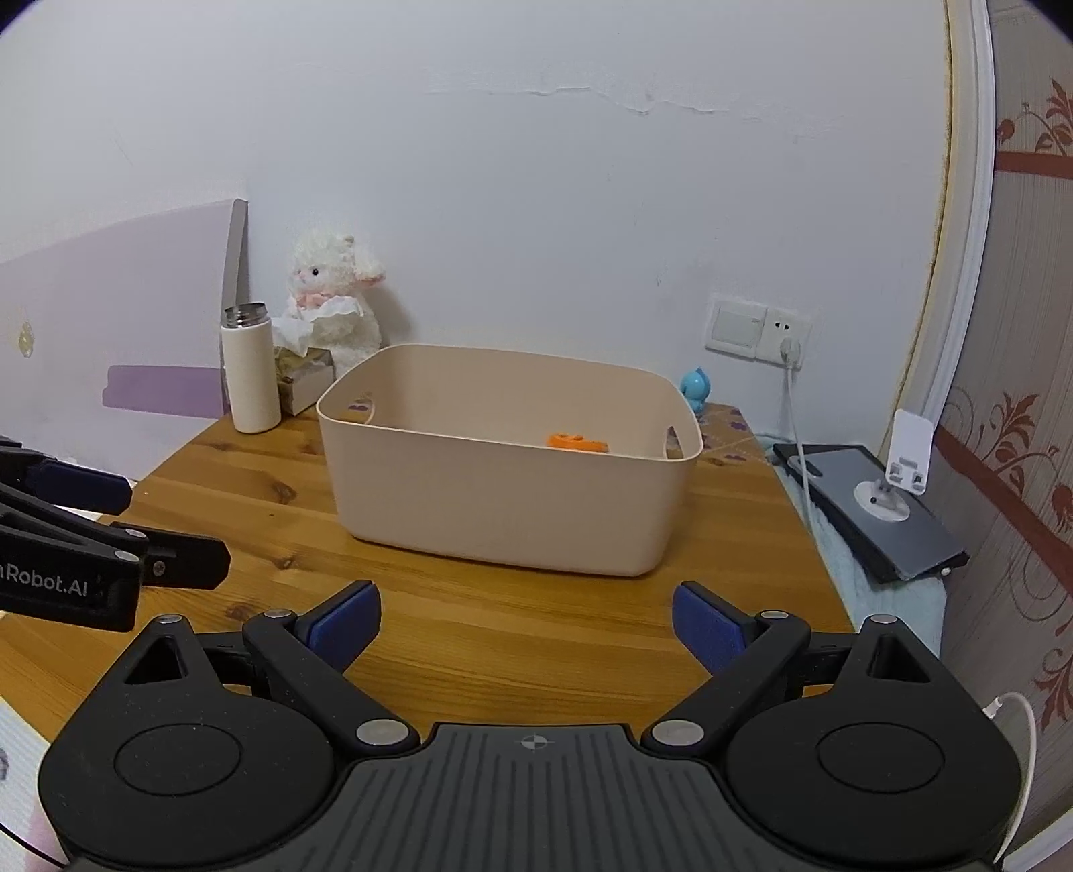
If the image is cropped to the columns between its left edge and the wall socket's center, is the white flask's center inside the crop?
yes
Does the white flask appear somewhere other than left of the photo's centre?
no
Held up as a printed transparency and seen from its reverse side, which side of the dark tablet would the plush lamb be on, right or left?
right
Which side, right or left, should the arm veer to avoid clipping the wall socket?
left
To centre the dark tablet in a zoomed-in view, which direction should the image itself be dragged, left or right?
left
